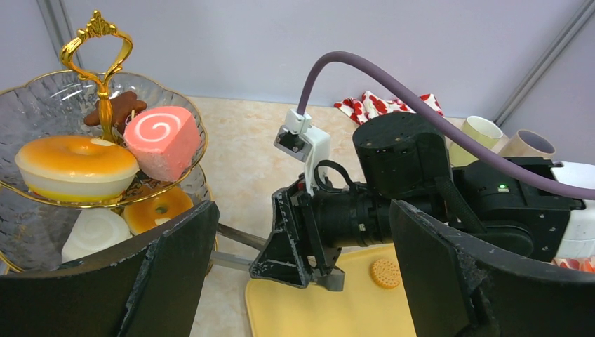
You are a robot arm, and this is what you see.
Which direction of camera yaw, left or right, would take the pink roll farther from the middle of the image?
right
If we cropped this photo down to only its right half, would the white sweet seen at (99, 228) still be in it?
no
Drag the pink roll horizontally toward the nearest side edge of the frame. Which of its sides is at the back, left or right?
right
